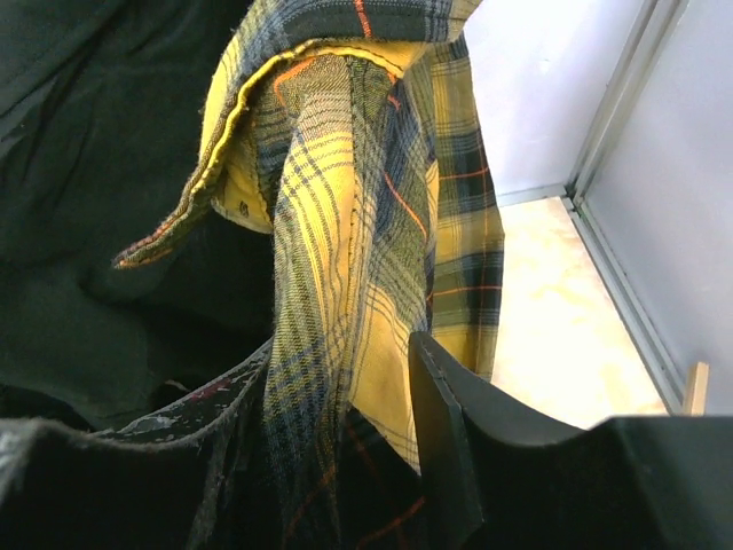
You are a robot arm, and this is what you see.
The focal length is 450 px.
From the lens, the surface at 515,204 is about 71.1 centimetres away.
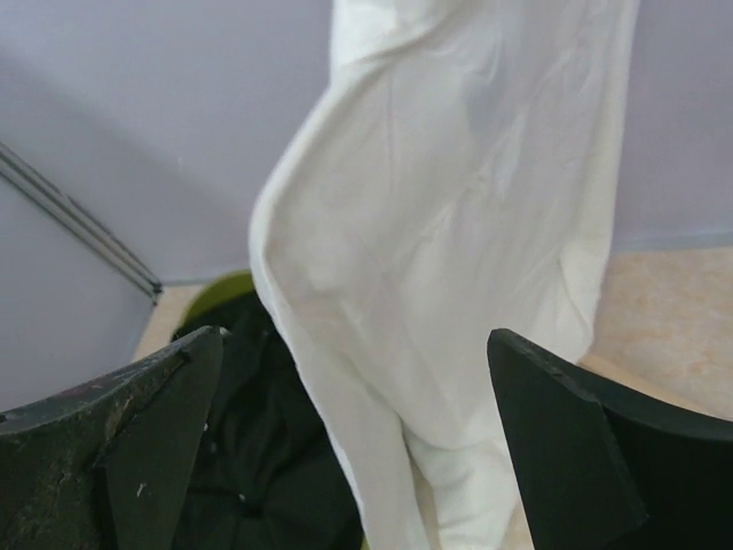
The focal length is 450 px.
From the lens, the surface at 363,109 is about 21.2 centimetres away.
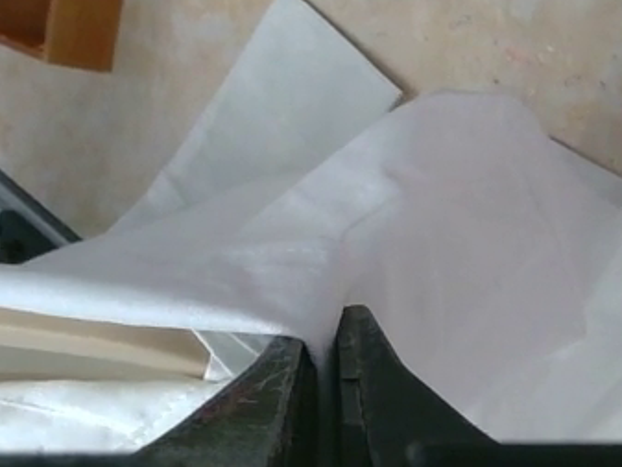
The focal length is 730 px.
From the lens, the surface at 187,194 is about 46.6 centimetres away.
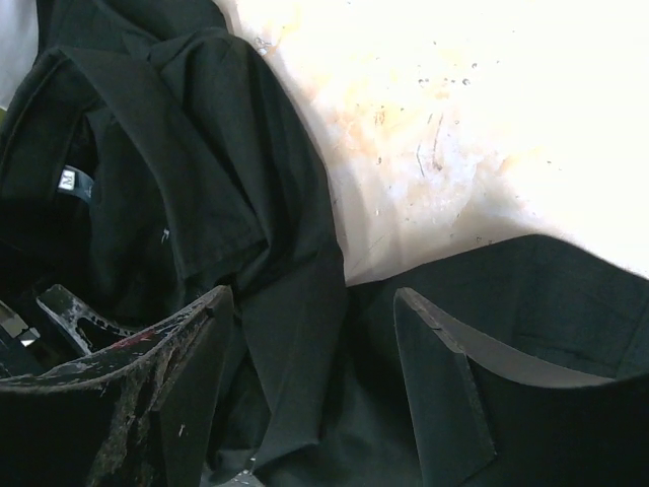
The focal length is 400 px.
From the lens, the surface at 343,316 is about 21.2 centimetres away.
